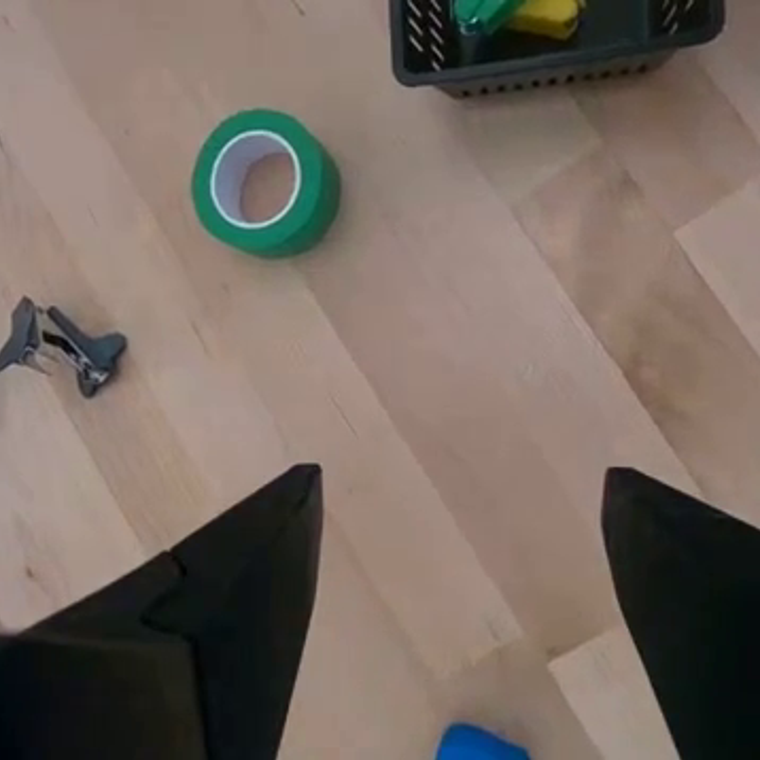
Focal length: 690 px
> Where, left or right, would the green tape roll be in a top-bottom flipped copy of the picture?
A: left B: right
A
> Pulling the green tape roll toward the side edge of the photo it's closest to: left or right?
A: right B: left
B
